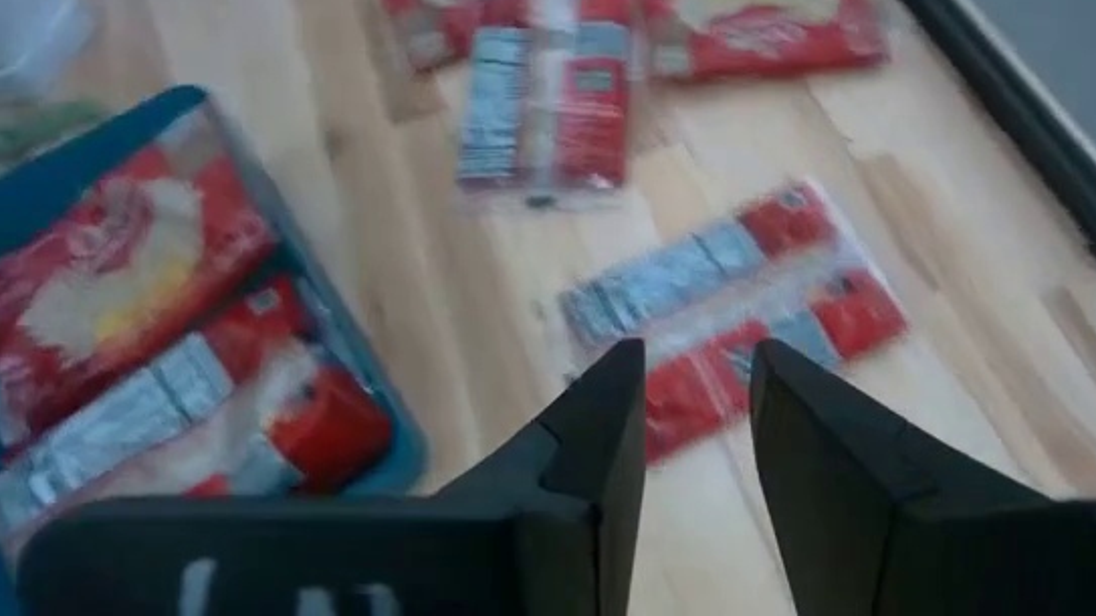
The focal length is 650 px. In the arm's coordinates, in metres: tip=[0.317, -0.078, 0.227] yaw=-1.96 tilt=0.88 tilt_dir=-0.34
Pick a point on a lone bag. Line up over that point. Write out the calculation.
Lone bag: at (731, 301)
Where the gripper would land: (683, 534)
Error right in the picture ≈ 0.028 m
Error up in the picture ≈ 0.115 m
Picture right, in the arm's axes = (cos(yaw), sin(yaw)) = (cos(-1.96), sin(-1.96)) = (-0.379, -0.925)
Picture up, in the arm's axes = (-sin(yaw), cos(yaw)) = (0.925, -0.379)
Move = error right · picture right + error up · picture up = 0.028 · (-0.379, -0.925) + 0.115 · (0.925, -0.379) = (0.096, -0.069) m
New position = tip + move = (0.317, -0.078) + (0.096, -0.069) = (0.413, -0.147) m
Distance to move = √(0.096² + (-0.069)²) = 0.118 m
Already lined up (within 0.02 m)? 0.118 ≥ 0.02, so no
